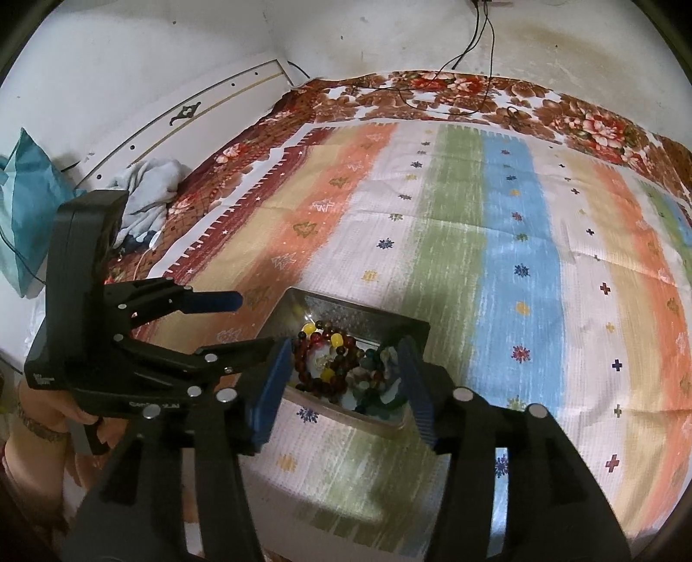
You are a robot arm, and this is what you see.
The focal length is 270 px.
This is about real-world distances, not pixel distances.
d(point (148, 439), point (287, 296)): 0.209 m
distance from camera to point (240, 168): 0.637 m
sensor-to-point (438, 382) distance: 0.084 m
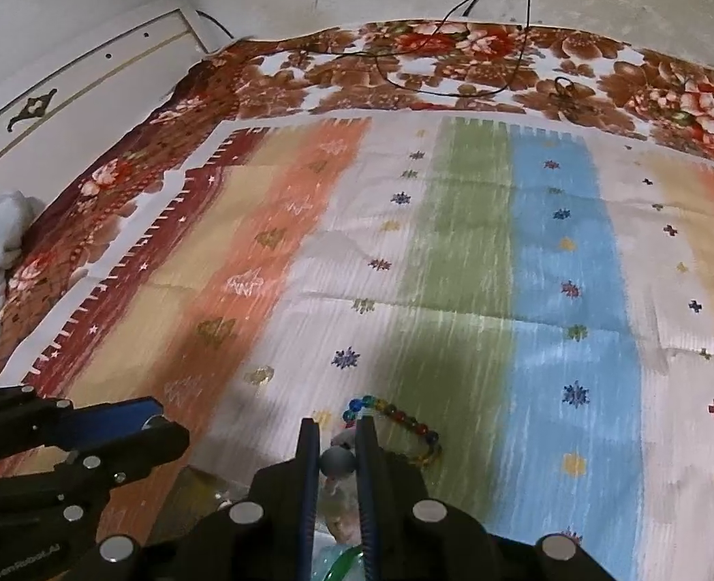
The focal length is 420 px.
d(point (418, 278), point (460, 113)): 0.388 m
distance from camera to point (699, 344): 0.294 m
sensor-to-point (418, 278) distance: 0.400 m
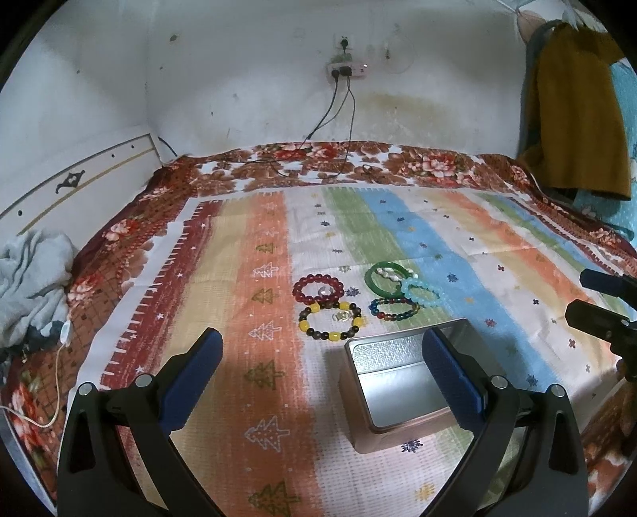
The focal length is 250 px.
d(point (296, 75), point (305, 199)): 0.707 m
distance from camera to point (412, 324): 0.321 m
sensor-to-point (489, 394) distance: 0.058 m
